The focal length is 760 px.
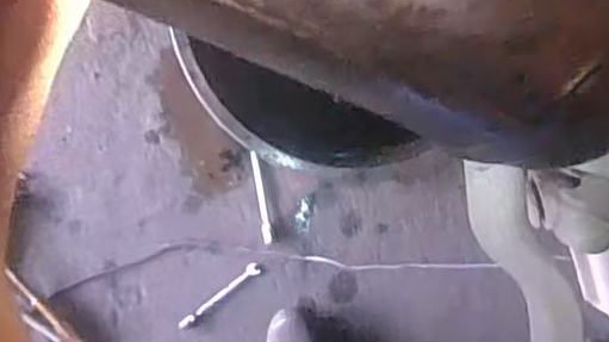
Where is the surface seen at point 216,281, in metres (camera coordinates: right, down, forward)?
(-0.154, 0.196, 1.365)

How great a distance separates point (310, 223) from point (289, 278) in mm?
106

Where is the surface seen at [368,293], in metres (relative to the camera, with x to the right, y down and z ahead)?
(0.116, 0.222, 1.372)

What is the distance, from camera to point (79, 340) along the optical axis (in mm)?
1350

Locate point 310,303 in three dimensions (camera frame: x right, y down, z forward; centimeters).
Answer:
(1.1, 23.7, 136.7)

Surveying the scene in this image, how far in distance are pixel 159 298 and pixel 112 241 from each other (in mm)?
128

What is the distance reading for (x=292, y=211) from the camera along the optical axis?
1389 mm

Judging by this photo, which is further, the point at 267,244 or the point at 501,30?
the point at 267,244

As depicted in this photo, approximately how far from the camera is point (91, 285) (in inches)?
53.82

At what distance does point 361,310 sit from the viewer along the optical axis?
137.4 centimetres

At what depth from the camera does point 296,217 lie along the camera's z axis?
1.389 meters

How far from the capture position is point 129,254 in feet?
4.520

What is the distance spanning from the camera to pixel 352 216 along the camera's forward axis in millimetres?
1407

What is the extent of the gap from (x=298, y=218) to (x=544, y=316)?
106.0 centimetres

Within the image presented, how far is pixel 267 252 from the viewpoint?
53.89 inches

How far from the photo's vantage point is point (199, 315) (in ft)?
4.440

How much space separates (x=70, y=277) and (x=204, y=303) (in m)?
0.230

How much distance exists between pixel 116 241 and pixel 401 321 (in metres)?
0.521

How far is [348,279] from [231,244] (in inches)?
8.55

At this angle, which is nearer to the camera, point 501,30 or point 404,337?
point 501,30

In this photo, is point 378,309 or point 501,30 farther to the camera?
point 378,309
